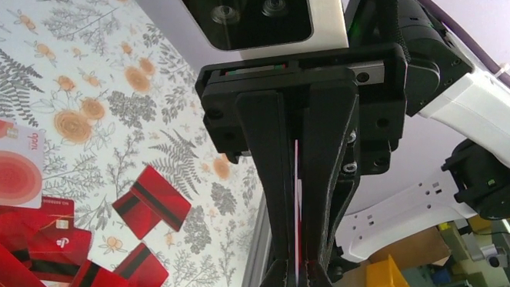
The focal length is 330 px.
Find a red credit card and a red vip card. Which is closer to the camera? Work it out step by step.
Red credit card: pixel (152, 189), depth ≈ 43.5 cm
Red vip card: pixel (141, 269), depth ≈ 37.5 cm
Depths: 37.5 < 43.5
Answer: red vip card
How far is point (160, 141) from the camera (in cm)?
48.4
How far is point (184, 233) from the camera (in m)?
0.451
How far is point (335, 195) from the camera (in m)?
0.162
